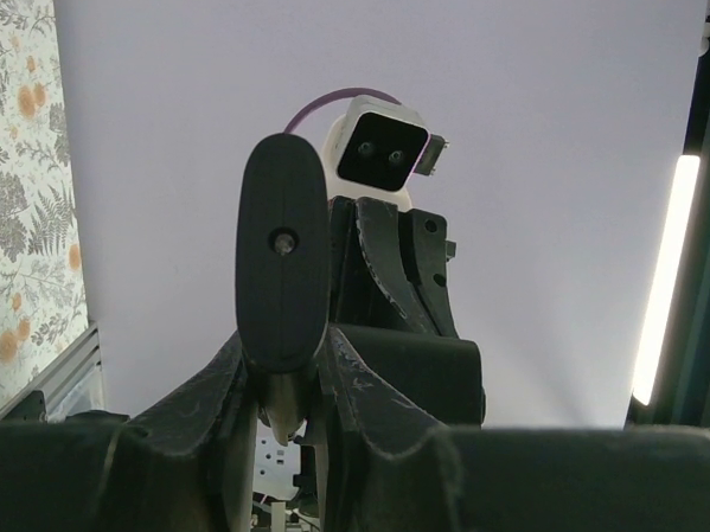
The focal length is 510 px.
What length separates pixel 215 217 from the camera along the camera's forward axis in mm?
797

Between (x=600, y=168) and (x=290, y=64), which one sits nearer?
(x=290, y=64)

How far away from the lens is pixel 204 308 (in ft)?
2.736

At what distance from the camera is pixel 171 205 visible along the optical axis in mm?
784

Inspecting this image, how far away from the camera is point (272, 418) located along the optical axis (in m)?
0.115

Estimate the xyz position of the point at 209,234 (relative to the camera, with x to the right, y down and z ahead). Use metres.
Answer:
(-0.237, -0.052, 0.803)

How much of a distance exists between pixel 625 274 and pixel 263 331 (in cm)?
92.2

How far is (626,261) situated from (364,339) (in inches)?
32.64

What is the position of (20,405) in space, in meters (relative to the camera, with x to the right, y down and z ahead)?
(-0.406, 0.170, 0.572)

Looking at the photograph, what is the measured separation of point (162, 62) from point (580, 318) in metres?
0.788

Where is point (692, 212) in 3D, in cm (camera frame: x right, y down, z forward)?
(143.6, -22.8, 234.2)

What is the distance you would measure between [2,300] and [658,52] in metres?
0.953

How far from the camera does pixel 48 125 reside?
65.4 centimetres

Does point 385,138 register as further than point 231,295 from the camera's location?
No

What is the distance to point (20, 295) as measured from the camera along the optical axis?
582 mm

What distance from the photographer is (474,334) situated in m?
0.893

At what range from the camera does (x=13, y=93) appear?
0.566 metres

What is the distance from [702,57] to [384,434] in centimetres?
283.3

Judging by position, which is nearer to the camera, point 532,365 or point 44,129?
point 44,129

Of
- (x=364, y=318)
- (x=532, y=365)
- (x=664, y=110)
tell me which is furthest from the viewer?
(x=532, y=365)

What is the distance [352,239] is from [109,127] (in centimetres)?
64.7

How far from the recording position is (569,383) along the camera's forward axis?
3.061ft

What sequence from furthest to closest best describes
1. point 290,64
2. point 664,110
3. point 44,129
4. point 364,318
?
point 664,110
point 290,64
point 44,129
point 364,318
